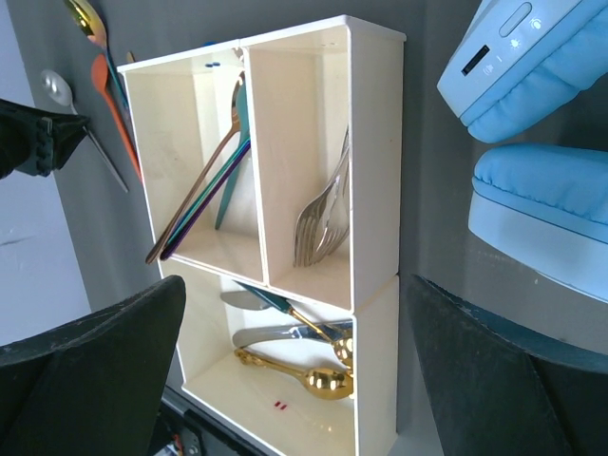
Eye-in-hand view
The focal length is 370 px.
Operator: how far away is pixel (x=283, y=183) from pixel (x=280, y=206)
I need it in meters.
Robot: ~0.016 meters
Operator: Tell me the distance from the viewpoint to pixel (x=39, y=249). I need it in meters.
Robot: ~0.725 meters
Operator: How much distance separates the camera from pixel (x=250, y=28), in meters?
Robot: ~0.302 meters
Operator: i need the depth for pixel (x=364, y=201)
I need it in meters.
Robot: ~0.220 meters
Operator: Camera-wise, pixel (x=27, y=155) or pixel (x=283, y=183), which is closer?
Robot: pixel (x=283, y=183)
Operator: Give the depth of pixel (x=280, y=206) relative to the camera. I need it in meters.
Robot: ~0.269 meters
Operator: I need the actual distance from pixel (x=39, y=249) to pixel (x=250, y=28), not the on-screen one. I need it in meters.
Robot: ~0.669 meters
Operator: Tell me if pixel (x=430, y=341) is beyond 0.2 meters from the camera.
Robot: no
